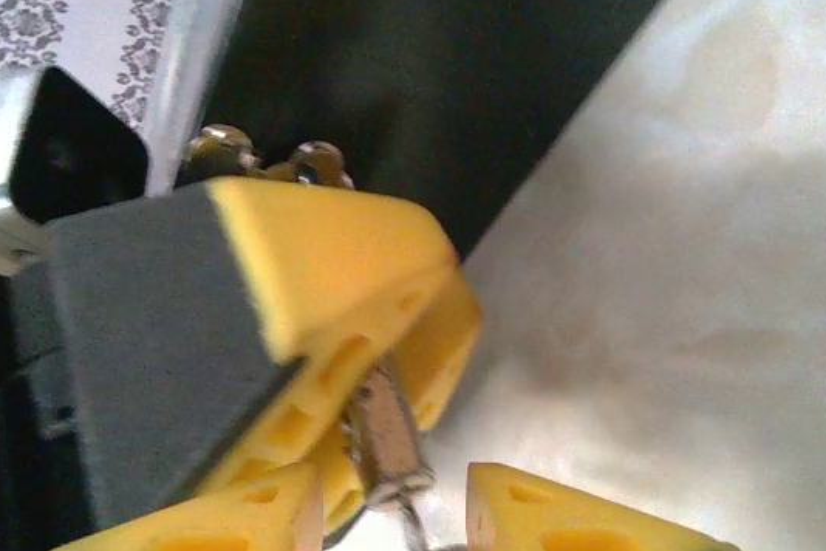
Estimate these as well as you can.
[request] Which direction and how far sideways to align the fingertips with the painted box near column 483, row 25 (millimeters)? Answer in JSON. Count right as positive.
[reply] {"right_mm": 19}
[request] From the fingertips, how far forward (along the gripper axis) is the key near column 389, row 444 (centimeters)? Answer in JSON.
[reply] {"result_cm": 0.6}
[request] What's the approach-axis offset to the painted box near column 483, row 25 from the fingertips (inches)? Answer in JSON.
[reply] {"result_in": 2.6}
